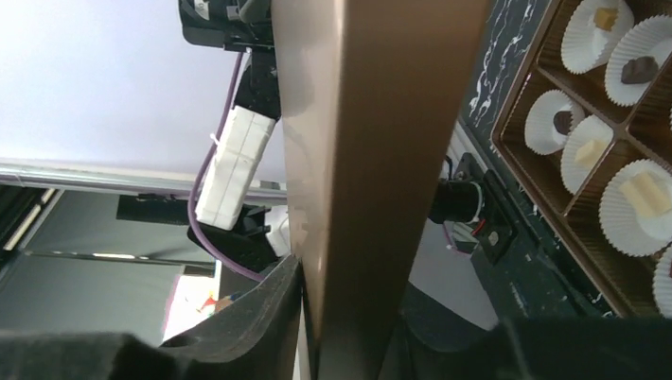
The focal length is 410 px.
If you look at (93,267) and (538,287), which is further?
(93,267)

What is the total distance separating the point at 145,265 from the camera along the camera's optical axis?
309.3 centimetres

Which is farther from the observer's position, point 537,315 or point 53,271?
point 53,271

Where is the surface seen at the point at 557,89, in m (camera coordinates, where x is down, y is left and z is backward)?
(-0.112, -0.245, -0.453)

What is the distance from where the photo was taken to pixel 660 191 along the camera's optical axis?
1.053 feet

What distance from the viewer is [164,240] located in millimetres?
3258

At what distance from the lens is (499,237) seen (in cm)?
56.8

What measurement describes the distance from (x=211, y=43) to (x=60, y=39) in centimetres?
46.1

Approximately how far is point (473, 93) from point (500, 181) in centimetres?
17.9

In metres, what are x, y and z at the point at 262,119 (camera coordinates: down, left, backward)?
(-0.084, 0.087, -0.493)

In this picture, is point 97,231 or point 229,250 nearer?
point 229,250

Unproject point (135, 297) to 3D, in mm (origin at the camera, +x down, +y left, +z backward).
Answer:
(766, 1425, -2896)

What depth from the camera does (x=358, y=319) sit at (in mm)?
80

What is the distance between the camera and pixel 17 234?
123.42 inches

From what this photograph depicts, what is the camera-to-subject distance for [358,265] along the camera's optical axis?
7.0 centimetres

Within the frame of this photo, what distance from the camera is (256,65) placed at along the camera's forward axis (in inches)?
17.74

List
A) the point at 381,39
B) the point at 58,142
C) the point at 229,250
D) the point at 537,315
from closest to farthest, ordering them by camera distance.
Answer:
the point at 381,39, the point at 537,315, the point at 229,250, the point at 58,142

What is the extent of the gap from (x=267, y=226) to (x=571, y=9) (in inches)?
17.66

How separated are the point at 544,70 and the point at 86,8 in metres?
0.725

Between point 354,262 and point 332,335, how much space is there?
21mm

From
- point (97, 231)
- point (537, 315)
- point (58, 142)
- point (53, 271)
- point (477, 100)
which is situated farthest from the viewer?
point (97, 231)

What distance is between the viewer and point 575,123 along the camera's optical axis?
42.1 centimetres

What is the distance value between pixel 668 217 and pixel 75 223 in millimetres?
3841
